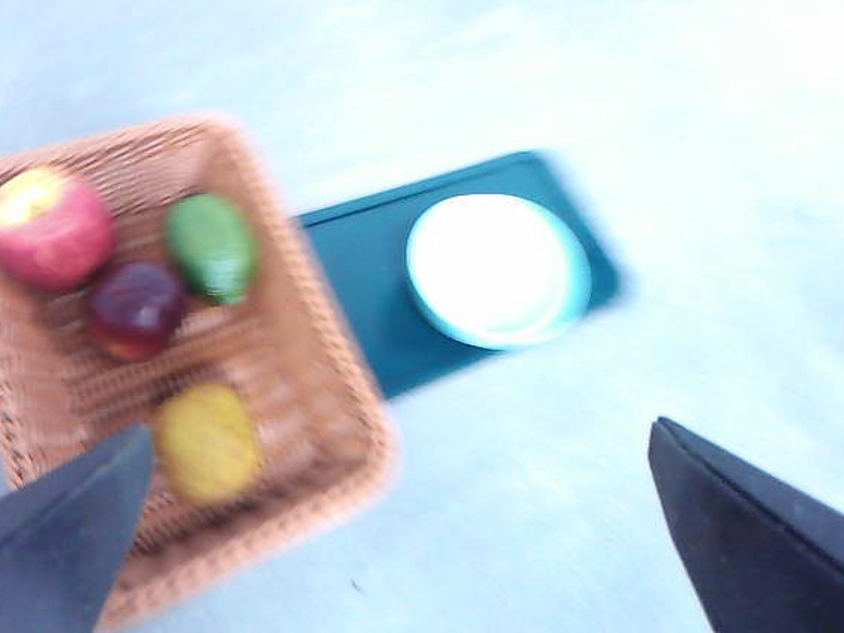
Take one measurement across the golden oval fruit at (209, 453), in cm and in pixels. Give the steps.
Physical size ≈ 6.9 cm
Edge pixels: (187, 389), (227, 502)
Size in the image = √((227 - 187)² + (502 - 389)²) = 120 px
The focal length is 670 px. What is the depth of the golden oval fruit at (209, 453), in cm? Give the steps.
Distance = focal length × physical size / size in the image = 670 × 6.9 / 120 = 38.5 cm
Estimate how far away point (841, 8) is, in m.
0.830
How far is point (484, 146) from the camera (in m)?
0.611
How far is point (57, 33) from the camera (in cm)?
56.6
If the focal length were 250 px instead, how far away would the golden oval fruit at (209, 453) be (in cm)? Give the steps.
Distance = focal length × physical size / size in the image = 250 × 6.9 / 120 = 14.4 cm
